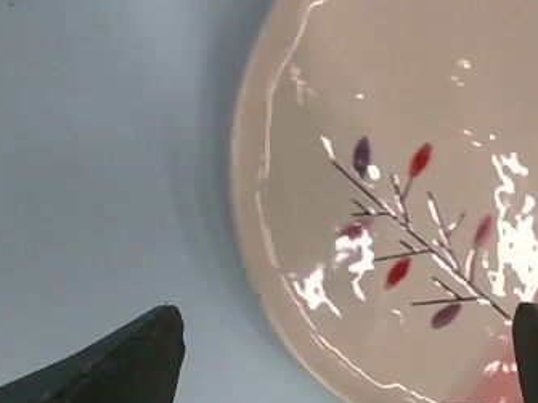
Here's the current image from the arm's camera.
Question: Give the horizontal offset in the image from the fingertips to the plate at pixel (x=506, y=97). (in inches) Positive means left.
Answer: -2.2

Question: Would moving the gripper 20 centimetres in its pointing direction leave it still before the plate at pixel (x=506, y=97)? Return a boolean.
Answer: False

